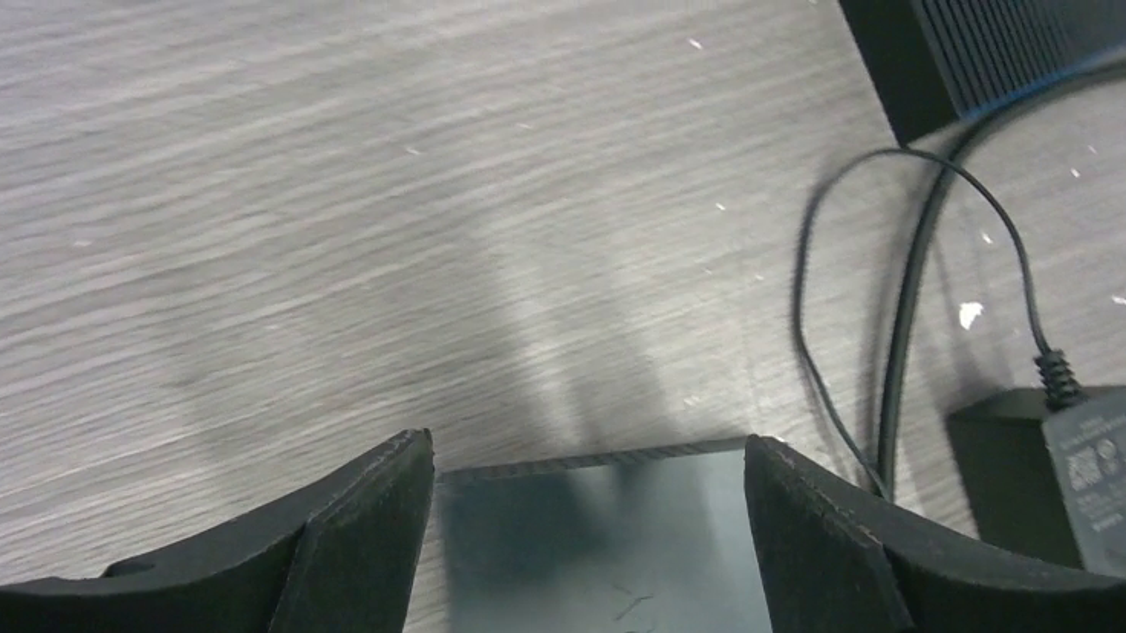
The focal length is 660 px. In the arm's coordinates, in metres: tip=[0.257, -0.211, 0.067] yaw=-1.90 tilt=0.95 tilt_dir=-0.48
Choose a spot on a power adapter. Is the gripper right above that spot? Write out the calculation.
Power adapter: pixel (1054, 459)
Spot straight below the gripper: (555, 440)
Offset right in the picture ≈ 0.135 m
Offset up in the picture ≈ -0.006 m
Picture right, in the arm's axes = (cos(yaw), sin(yaw)) = (cos(-1.90), sin(-1.90)) = (-0.323, -0.946)
Picture up, in the arm's axes = (-sin(yaw), cos(yaw)) = (0.946, -0.323)
Move = offset right × picture right + offset up × picture up = 0.135 × (-0.323, -0.946) + (-0.006) × (0.946, -0.323) = (-0.049, -0.126) m
Goal = tip + move = (0.257, -0.211) + (-0.049, -0.126) = (0.208, -0.337) m
Length of the move = √((-0.049)² + (-0.126)²) = 0.135 m
Lined up (within 0.02 m)? 0.135 ≥ 0.02, so no
